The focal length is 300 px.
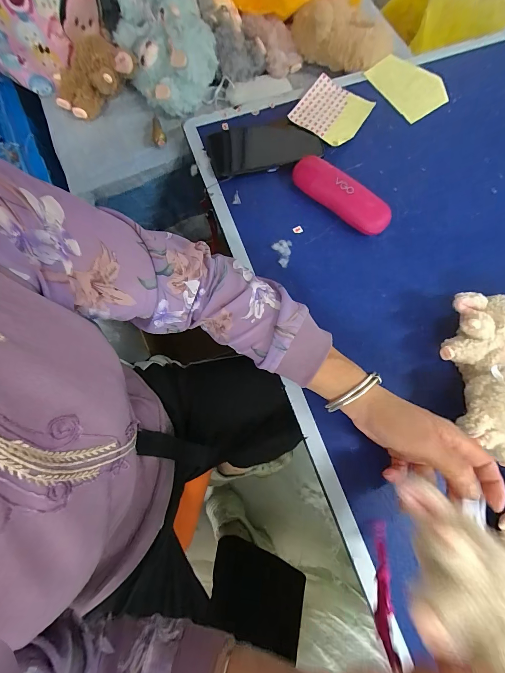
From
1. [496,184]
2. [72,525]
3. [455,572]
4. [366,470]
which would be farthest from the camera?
[496,184]

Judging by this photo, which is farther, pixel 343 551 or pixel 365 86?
pixel 343 551

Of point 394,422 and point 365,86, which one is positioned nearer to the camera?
point 394,422

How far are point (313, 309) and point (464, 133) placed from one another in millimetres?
392

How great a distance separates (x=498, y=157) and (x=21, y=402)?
690 millimetres

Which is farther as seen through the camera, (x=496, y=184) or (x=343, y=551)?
(x=343, y=551)

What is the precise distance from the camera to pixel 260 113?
45.8 centimetres

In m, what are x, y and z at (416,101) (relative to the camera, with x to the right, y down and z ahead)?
(0.261, -0.374, 0.476)

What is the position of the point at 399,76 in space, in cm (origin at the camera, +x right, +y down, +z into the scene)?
(24.1, -42.6, 49.1)

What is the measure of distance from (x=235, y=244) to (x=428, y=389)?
1.023ft

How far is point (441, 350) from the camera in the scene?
1.170ft

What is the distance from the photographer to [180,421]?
47.9 centimetres

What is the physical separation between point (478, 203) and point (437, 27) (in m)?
0.566

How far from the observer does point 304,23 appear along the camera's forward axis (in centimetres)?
47.9

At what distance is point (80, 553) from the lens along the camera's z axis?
0.829ft

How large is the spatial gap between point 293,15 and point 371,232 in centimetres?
40.9

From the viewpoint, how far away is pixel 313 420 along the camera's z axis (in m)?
0.359

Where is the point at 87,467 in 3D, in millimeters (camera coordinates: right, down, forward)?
(-143, 113, 258)

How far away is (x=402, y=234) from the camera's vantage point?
422 mm

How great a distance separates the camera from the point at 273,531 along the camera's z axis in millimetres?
812

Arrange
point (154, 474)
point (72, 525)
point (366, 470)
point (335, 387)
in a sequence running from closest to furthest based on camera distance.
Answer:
point (72, 525)
point (335, 387)
point (366, 470)
point (154, 474)

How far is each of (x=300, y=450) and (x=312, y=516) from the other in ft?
0.561

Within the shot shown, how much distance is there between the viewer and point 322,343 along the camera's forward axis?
1.068ft
